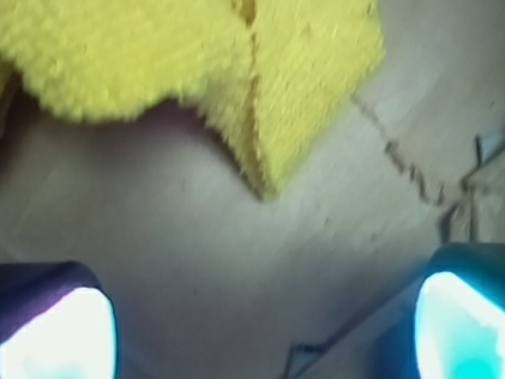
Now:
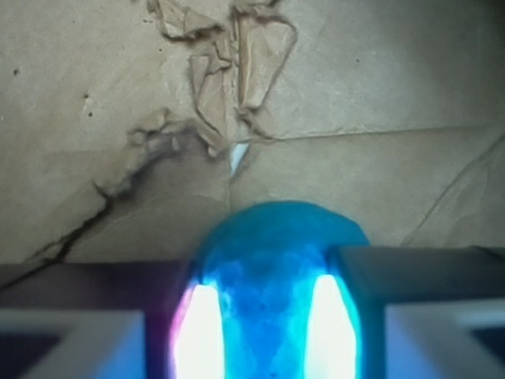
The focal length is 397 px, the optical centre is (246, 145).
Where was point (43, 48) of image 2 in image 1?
[345, 205]
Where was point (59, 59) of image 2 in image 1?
[355, 213]
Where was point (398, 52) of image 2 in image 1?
out of view
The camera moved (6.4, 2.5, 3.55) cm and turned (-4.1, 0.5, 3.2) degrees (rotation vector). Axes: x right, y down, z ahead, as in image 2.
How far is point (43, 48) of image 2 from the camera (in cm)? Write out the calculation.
Match in image 1: (345, 205)
Lens distortion: small
Without the rotation = (345, 205) rotated by (4.1, -0.5, -3.2) degrees = (343, 171)
Disparity in x = 343 - 43 = 300 px
Pixels from centre = 343 - 246 = 97 px
Depth = (focal length * move right - pixels from centre * move ahead) / disparity = (397 * 6.4 - 97 * 3.55) / 300 = (2540.8 - 344.35) / 300 = 2196.45 / 300 = 7.3 cm
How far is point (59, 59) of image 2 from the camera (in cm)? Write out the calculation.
Match in image 1: (355, 213)
Lens distortion: small
Without the rotation = (355, 213) rotated by (4.1, -0.5, -3.2) degrees = (353, 178)
Disparity in x = 353 - 59 = 294 px
Pixels from centre = 353 - 246 = 107 px
Depth = (focal length * move right - pixels from centre * move ahead) / disparity = (397 * 6.4 - 107 * 3.55) / 294 = (2540.8 - 379.85) / 294 = 2160.95 / 294 = 7.4 cm
